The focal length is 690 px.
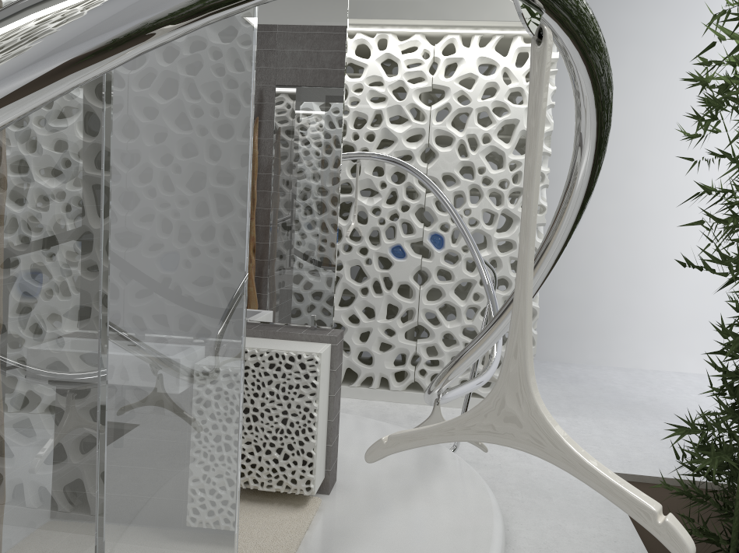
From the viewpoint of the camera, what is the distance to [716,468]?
3081mm

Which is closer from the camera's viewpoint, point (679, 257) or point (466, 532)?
point (466, 532)

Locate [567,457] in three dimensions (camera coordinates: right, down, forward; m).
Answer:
(0.22, 0.20, 0.78)

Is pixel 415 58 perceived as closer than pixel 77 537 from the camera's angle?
No

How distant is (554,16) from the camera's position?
0.79 metres

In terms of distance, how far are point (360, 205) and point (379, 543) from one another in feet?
10.7

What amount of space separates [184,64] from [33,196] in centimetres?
45

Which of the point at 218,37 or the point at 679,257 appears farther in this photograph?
the point at 679,257

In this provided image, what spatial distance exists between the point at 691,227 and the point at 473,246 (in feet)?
13.8

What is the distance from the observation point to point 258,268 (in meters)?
3.70

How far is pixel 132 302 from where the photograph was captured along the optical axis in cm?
133

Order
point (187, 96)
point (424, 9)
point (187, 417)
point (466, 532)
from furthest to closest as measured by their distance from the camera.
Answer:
point (424, 9) > point (466, 532) > point (187, 417) > point (187, 96)

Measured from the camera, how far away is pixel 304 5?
3539mm

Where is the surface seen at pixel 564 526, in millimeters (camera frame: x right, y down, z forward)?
(1056, 1356, 3754)

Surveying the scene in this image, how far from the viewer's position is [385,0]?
5280 millimetres

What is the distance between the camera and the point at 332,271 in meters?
3.65

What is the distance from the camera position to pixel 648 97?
7.57m

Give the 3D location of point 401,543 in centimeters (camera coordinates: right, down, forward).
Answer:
(15, 122, 316)

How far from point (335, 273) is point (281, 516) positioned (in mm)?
1236

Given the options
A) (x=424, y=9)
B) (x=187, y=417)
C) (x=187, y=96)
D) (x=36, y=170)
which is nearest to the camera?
(x=36, y=170)

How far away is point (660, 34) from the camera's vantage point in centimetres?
750

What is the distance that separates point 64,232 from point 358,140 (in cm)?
471

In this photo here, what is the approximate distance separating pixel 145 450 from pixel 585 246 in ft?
23.2
